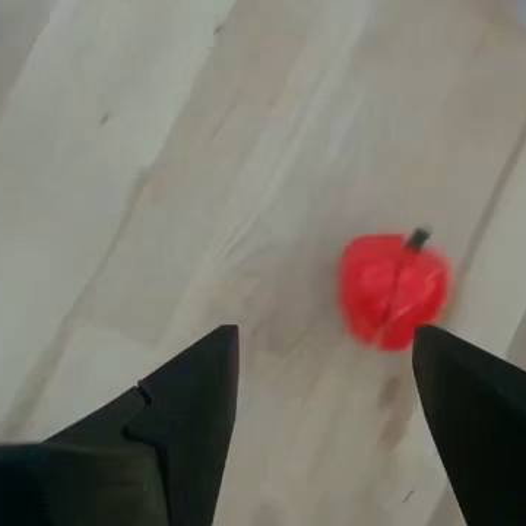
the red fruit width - 0.053 m
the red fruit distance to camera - 0.225 m
